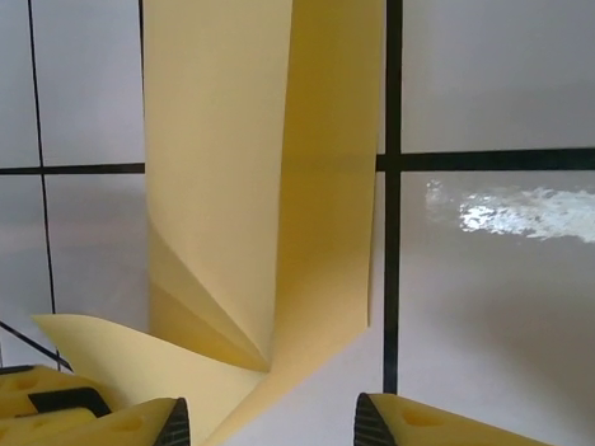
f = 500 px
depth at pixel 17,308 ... 29 cm
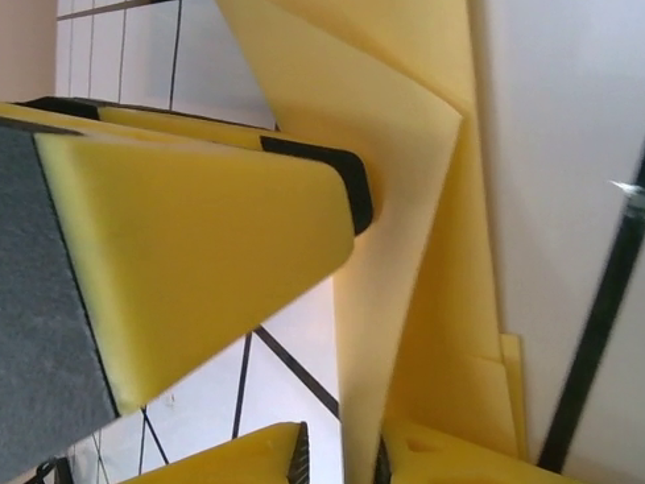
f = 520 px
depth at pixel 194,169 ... 7 cm
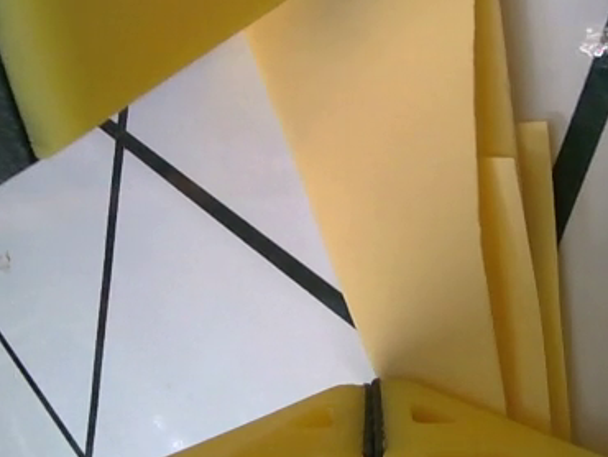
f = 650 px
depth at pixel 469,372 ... 8 cm
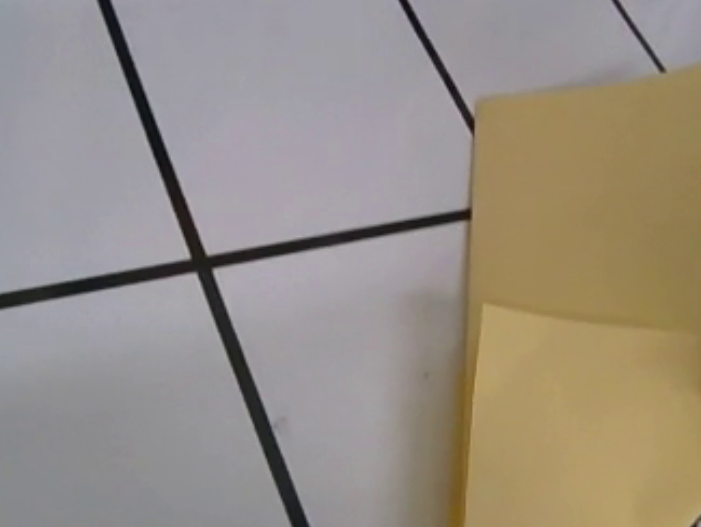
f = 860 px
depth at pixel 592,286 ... 25 cm
